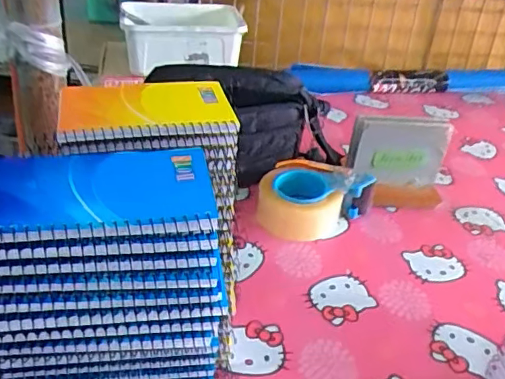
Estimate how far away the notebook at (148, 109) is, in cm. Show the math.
Endpoints: (57, 118), (229, 102)
Actual size ≈ 13.9 cm
Size in the image = √((229 - 57)² + (118 - 102)²) = 173 px
Focal length ≈ 530 px
Depth = focal length · actual size / size in the image = 530 · 13.9 / 173 = 42.6 cm
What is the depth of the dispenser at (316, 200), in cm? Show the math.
Endpoints: (257, 191), (372, 191)
Actual size ≈ 16.8 cm
Size in the image = 372 - 257 = 115 px
Depth = focal length · actual size / size in the image = 530 · 16.8 / 115 = 77.4 cm
